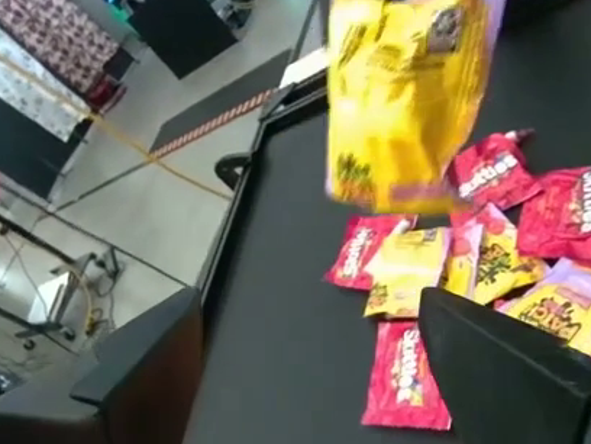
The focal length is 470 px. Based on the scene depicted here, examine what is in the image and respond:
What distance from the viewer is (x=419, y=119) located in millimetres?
164

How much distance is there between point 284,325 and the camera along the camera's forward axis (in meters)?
0.47

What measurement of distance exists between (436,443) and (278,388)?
0.518ft

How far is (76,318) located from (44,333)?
0.20 m

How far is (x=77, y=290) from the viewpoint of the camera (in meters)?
2.94

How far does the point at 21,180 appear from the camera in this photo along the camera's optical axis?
435.7cm

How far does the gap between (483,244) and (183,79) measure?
4368 mm

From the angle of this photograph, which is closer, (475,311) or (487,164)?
(475,311)

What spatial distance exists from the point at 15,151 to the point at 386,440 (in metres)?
5.04

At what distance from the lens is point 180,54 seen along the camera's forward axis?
4.14m

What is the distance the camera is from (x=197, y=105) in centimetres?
368.5

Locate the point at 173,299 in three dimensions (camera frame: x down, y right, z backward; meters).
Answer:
(0.016, -0.026, -0.097)

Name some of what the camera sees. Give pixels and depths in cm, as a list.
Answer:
- yellow packet [410,93]: 16.1 cm

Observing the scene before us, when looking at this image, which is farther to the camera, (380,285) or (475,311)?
(380,285)

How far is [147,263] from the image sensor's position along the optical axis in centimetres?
258.5

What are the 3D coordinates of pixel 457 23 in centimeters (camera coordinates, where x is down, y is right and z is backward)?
(-6.4, 5.2, -15.6)

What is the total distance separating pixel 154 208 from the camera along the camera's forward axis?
3060 mm

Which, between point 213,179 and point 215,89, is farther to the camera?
point 215,89
